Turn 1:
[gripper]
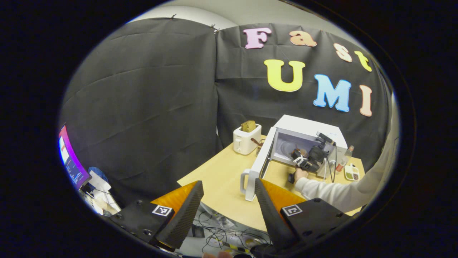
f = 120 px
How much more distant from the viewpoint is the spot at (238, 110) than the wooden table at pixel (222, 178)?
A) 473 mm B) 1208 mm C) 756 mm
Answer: A) 473 mm
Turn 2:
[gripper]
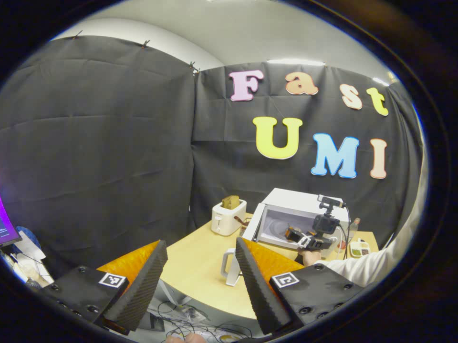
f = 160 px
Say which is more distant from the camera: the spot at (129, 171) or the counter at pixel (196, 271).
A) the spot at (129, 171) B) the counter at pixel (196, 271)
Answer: A) the spot at (129, 171)
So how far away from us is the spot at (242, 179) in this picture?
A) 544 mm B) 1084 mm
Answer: B) 1084 mm
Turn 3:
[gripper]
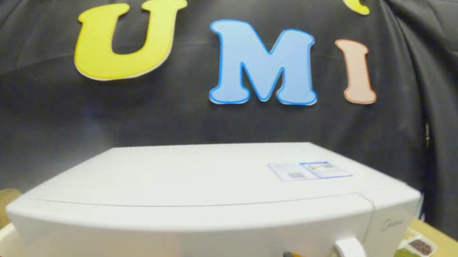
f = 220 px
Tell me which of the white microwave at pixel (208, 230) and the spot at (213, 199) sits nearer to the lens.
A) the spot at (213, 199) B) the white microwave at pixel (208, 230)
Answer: B) the white microwave at pixel (208, 230)
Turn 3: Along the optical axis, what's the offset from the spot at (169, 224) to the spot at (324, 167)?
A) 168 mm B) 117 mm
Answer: B) 117 mm
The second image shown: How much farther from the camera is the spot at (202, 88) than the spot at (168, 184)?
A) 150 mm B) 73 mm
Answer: A) 150 mm
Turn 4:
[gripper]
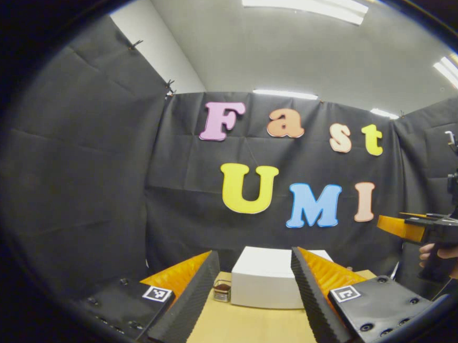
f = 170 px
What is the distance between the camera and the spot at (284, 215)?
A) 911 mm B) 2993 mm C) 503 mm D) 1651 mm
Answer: A) 911 mm
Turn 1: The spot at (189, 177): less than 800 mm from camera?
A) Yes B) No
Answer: A) Yes
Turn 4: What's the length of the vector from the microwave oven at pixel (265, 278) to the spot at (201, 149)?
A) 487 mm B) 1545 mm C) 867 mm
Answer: C) 867 mm
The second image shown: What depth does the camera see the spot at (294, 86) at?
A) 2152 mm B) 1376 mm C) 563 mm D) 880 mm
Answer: D) 880 mm
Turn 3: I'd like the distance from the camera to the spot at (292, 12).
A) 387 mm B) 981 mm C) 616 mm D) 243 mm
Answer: C) 616 mm
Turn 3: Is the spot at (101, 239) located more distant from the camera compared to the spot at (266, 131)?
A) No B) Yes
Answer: A) No
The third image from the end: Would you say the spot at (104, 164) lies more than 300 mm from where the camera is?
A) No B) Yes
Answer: B) Yes
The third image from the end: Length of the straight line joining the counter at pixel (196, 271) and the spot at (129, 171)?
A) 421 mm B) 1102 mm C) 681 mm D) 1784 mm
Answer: C) 681 mm
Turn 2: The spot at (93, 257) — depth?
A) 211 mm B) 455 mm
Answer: B) 455 mm
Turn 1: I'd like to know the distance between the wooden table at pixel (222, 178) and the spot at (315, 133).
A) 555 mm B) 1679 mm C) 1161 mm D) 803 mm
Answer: A) 555 mm
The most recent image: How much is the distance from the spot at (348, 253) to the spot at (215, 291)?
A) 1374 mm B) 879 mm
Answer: B) 879 mm
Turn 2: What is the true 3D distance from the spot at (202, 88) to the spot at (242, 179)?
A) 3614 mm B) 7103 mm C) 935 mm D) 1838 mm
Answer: C) 935 mm
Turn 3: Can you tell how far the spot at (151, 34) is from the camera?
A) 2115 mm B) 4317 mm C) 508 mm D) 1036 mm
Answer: C) 508 mm
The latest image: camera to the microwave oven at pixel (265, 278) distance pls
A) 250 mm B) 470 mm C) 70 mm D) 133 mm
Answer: B) 470 mm
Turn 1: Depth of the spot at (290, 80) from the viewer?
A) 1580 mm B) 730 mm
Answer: B) 730 mm
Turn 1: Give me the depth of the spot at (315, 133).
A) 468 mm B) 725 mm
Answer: A) 468 mm
